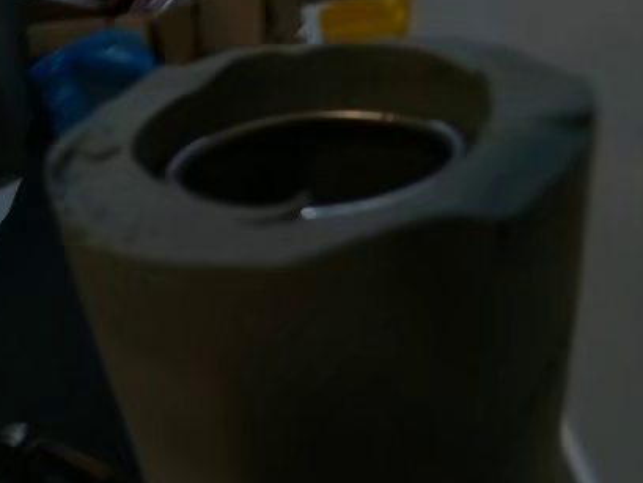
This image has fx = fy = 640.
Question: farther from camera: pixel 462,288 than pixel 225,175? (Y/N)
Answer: N

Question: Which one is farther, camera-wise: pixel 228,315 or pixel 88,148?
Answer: pixel 88,148

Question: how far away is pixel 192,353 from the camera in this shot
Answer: around 6.3 cm

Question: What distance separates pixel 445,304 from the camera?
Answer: around 6.3 cm

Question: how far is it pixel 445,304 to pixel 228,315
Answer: around 2.1 cm

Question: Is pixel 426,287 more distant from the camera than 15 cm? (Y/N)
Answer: N

